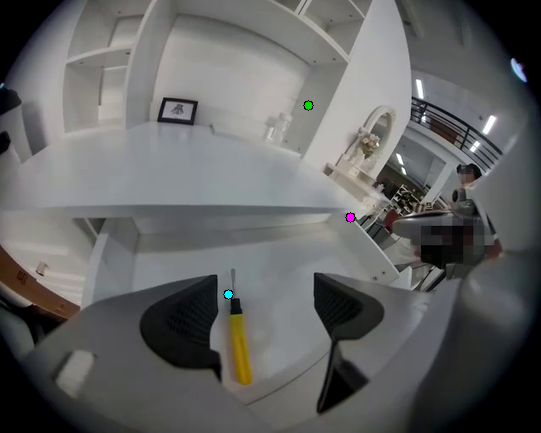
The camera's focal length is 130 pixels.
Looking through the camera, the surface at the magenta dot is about 0.369 m away.
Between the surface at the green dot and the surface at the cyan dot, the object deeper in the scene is the surface at the green dot.
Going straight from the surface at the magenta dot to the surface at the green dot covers 0.567 m.
